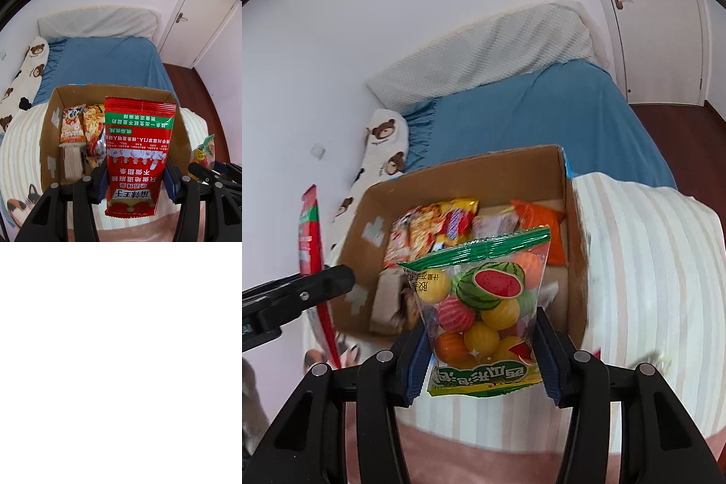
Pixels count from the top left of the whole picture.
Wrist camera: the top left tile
How wide is the red snack pouch at (140, 149) from the gripper's point of view? 51 mm.
What's the depth of the red snack pouch at (140, 149) in this frame? 92 mm.
